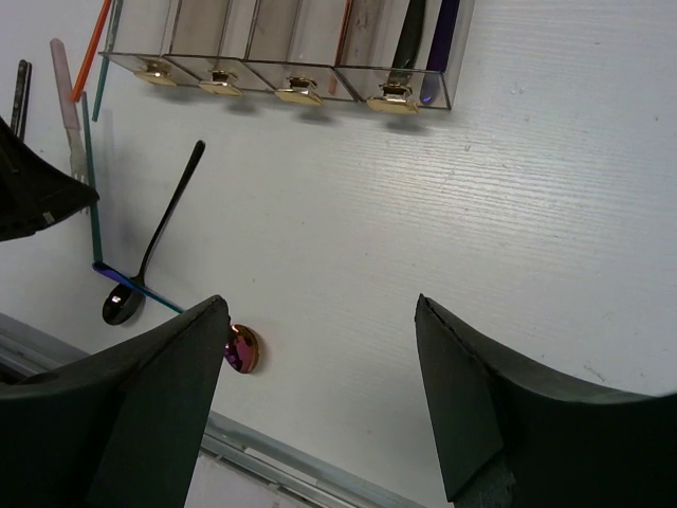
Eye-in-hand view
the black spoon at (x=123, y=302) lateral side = left
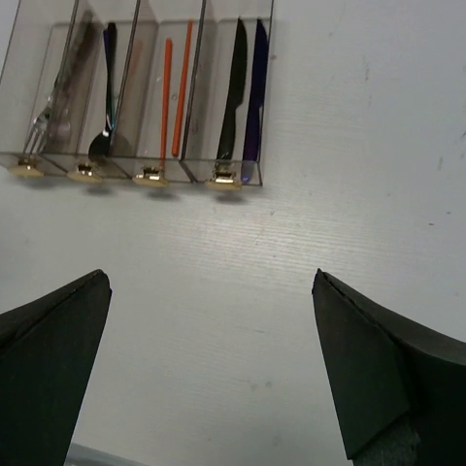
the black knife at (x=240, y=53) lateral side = right
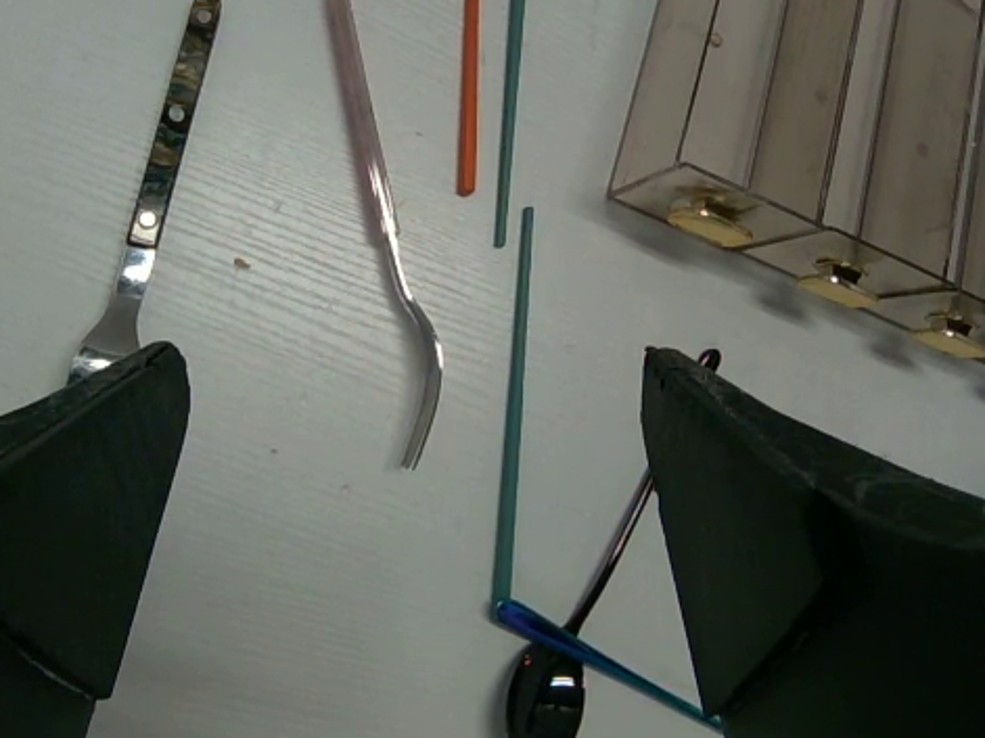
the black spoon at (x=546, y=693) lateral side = right
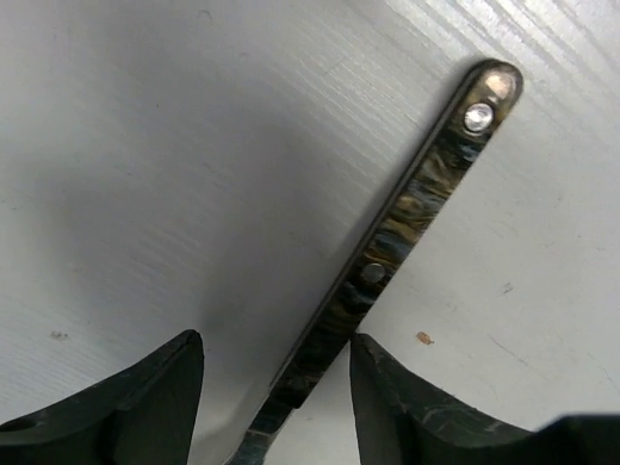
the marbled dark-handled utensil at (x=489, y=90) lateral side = right
